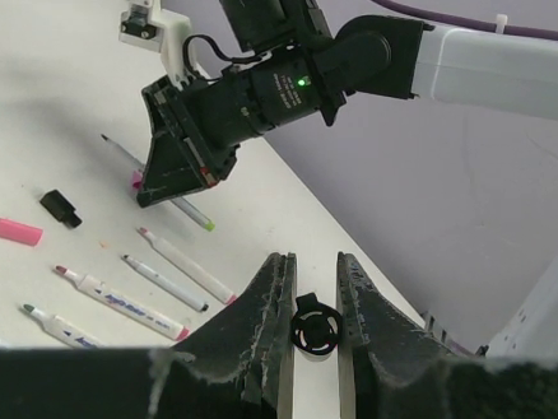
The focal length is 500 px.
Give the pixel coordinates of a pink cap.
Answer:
[17,231]

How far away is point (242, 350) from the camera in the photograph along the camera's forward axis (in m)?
0.077

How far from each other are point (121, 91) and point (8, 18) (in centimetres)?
13.2

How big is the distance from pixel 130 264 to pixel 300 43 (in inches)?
9.04

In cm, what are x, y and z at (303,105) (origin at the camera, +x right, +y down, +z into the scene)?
(2.1, -8.5, 40.7)

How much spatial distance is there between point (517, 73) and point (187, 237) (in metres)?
0.334

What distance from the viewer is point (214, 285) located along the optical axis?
475 mm

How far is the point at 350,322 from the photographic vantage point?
0.091 m

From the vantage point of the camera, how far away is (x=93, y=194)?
18.06 inches

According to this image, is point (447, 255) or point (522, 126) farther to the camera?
point (447, 255)

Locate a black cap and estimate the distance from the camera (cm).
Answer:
(60, 205), 40.8 cm

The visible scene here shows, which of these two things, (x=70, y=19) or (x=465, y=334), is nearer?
(x=70, y=19)

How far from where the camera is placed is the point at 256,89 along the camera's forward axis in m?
0.408

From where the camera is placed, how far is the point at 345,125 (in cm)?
78.2

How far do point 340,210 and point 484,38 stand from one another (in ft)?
1.590

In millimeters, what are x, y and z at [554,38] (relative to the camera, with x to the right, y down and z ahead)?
(217, -134, 373)

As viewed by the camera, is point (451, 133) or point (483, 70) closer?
point (483, 70)

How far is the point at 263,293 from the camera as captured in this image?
108 millimetres

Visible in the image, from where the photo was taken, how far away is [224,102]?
41.9cm
